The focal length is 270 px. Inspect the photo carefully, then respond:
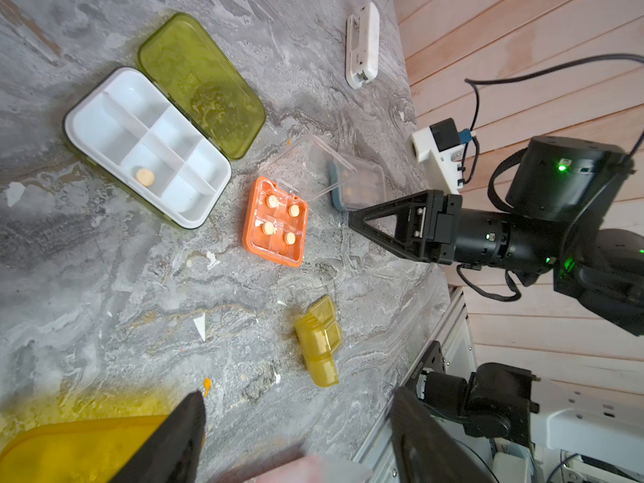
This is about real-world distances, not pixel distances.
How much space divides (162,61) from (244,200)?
114 mm

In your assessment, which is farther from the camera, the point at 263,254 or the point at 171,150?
the point at 263,254

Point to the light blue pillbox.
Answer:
[359, 184]

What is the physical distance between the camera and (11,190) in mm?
130

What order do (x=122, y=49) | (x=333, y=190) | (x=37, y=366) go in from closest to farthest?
(x=37, y=366)
(x=122, y=49)
(x=333, y=190)

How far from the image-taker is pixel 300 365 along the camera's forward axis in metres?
0.274

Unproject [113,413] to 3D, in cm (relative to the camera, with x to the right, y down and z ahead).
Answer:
(-12.9, 9.9, 15.3)

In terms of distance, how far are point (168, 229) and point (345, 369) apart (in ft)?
0.817

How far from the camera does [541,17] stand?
0.516 metres

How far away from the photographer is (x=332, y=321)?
312 mm

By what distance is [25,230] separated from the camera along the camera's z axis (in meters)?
0.132

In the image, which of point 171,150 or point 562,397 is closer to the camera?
point 171,150

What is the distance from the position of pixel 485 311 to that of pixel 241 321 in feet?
2.177

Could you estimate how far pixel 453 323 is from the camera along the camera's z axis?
0.620 meters

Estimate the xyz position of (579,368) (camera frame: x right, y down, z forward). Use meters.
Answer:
(0.536, 0.250, 0.615)

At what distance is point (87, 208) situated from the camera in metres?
0.154

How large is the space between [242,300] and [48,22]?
0.211m

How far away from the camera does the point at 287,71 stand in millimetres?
303
